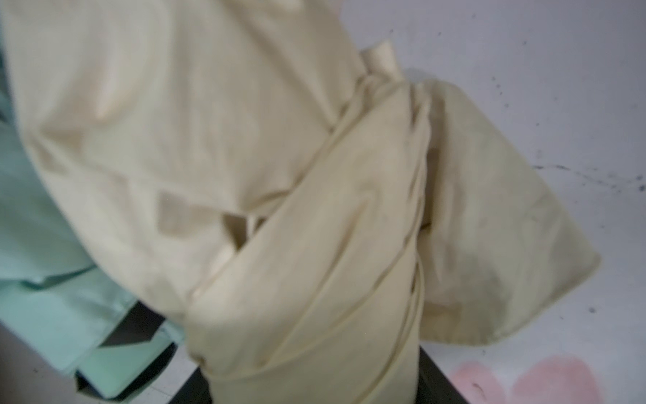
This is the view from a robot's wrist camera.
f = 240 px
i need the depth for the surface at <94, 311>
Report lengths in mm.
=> about 52 mm
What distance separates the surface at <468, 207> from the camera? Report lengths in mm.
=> about 80 mm
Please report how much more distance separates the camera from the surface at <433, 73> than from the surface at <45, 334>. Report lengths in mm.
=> about 43 mm
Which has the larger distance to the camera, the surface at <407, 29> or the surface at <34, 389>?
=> the surface at <34, 389>
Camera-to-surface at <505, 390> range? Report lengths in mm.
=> about 106 mm
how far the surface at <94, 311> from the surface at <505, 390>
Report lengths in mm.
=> about 146 mm
